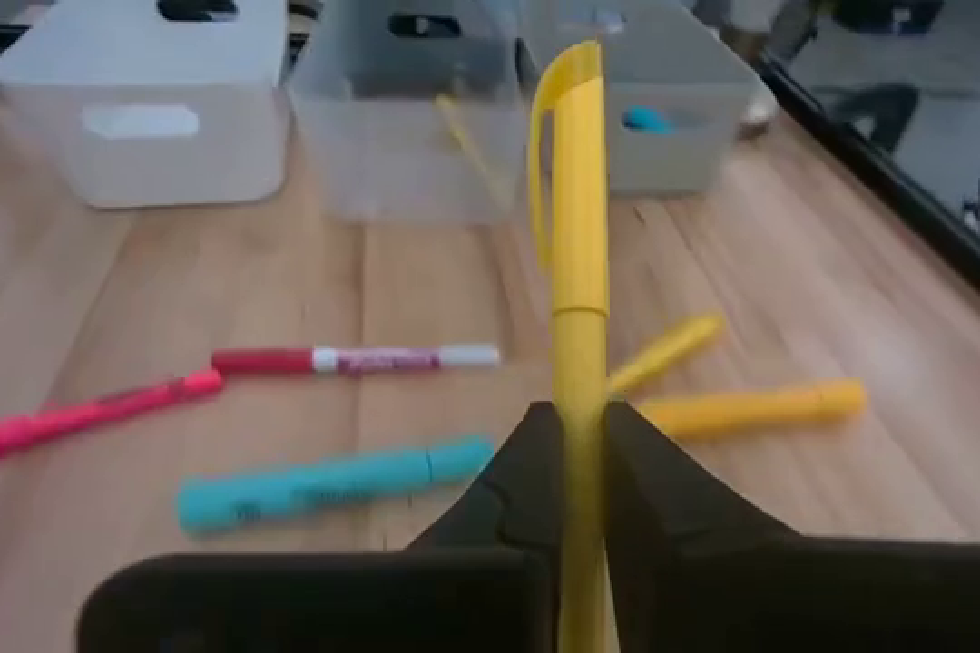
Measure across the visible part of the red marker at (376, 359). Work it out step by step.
Actual span ≈ 13.6 cm
Endpoints: (211, 362), (499, 358)
Span in the image = sqrt((499 - 211)^2 + (362 - 358)^2) = 288 px
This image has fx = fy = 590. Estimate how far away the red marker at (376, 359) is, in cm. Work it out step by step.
Distance from the camera = focal length * actual span / span in the image = 590 * 13.6 / 288 = 27.9 cm
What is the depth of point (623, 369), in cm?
29.5
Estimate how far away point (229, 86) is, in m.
0.320
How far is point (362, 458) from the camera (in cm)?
24.1
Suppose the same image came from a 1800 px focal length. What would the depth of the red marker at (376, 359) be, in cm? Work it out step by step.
Distance from the camera = focal length * actual span / span in the image = 1800 * 13.6 / 288 = 85.0 cm
